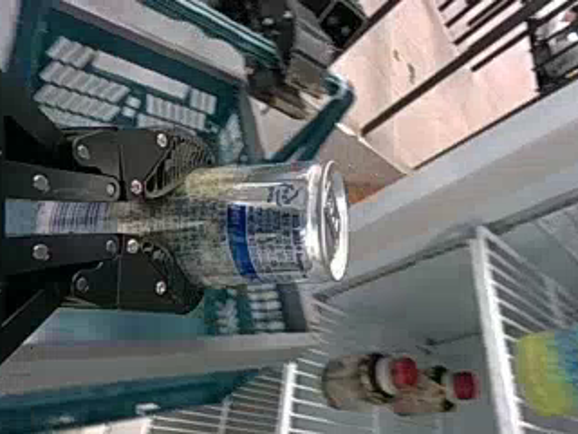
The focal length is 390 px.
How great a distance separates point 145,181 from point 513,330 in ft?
1.16

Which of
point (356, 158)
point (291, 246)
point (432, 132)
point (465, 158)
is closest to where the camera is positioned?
point (291, 246)

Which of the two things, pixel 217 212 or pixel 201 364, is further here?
pixel 201 364

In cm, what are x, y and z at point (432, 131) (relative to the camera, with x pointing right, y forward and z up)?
(66.7, 175.7, 40.0)

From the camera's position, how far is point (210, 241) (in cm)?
16.4

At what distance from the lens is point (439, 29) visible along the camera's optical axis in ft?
8.63

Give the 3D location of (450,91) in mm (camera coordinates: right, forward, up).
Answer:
(937, 2175, 730)

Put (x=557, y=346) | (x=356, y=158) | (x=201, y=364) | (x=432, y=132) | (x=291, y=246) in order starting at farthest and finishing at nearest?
1. (x=432, y=132)
2. (x=356, y=158)
3. (x=557, y=346)
4. (x=201, y=364)
5. (x=291, y=246)

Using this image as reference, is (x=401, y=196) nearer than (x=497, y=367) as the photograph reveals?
No

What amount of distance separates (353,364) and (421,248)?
6.85 inches

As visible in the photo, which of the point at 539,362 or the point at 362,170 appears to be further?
the point at 362,170

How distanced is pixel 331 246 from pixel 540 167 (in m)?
0.26

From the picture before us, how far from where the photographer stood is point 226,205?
0.17 metres

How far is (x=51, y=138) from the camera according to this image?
0.13 meters

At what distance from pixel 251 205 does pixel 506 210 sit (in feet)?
1.01

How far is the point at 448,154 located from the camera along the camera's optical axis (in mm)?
350

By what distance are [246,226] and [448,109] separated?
2155mm

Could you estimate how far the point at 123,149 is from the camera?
5.72 inches

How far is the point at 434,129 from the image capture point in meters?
1.77

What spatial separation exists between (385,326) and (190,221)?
561mm

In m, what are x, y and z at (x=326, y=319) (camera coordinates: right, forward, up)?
(0.056, 0.583, -0.152)

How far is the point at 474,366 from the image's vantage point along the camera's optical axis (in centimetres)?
63.6

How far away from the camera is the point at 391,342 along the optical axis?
0.66 m
